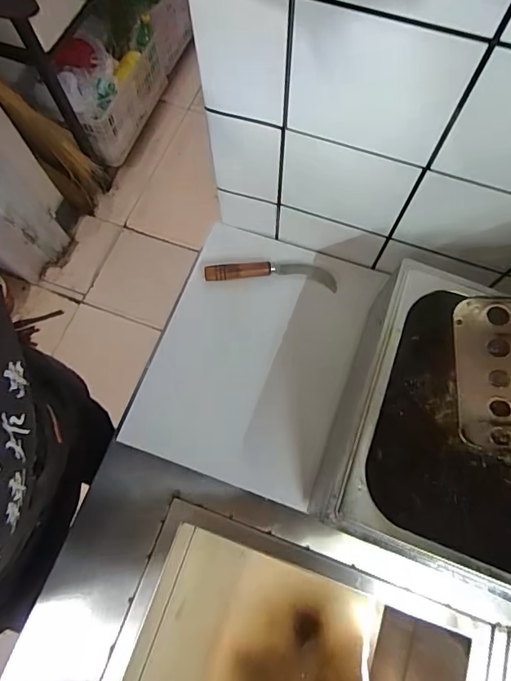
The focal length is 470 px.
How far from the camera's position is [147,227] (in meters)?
2.130

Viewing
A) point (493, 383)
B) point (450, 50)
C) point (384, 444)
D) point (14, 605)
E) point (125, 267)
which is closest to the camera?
point (450, 50)

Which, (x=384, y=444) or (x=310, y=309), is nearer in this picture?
(x=384, y=444)

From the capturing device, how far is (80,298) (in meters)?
2.003

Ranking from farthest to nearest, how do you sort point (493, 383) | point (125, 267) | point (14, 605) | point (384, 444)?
1. point (125, 267)
2. point (14, 605)
3. point (384, 444)
4. point (493, 383)

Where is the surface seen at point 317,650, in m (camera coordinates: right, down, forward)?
(0.097, 0.470, 0.801)

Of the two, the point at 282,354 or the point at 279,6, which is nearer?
the point at 279,6

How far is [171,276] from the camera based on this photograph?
6.579ft

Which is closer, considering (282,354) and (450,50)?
(450,50)

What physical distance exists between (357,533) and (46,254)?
78.95 inches

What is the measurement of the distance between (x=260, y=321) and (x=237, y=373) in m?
0.095

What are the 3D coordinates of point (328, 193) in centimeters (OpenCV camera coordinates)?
(9.1, -18.5, 56.2)

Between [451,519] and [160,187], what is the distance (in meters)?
2.043

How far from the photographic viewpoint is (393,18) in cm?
31.6

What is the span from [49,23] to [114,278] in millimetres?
1010

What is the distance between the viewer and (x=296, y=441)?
0.768 metres

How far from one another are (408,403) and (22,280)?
1.860m

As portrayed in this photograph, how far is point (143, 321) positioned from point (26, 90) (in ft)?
3.944

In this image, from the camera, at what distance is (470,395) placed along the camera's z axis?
19.94 inches

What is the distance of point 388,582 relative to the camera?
63.1 centimetres

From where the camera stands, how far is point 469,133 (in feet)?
1.311

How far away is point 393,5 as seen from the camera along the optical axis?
30.5 centimetres

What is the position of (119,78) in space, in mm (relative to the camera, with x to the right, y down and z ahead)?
(-591, -1138, 1906)
